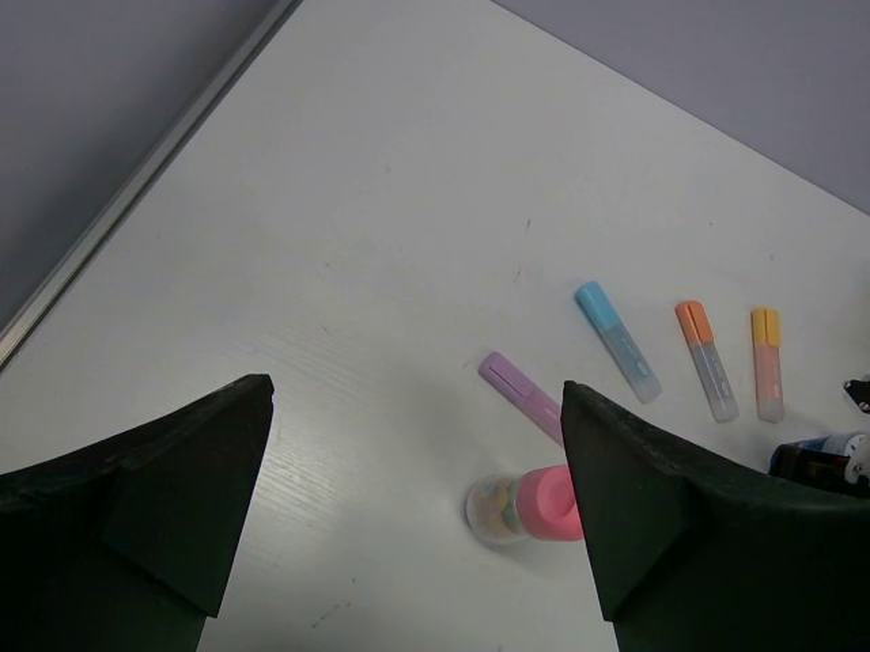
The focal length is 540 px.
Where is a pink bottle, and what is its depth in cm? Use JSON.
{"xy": [509, 508], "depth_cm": 32.6}
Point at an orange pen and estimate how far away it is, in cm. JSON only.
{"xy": [766, 318], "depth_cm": 53.4}
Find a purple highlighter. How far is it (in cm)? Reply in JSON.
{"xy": [511, 383], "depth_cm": 43.1}
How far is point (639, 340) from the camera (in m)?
0.499
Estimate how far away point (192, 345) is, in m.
0.389
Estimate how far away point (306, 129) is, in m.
0.479
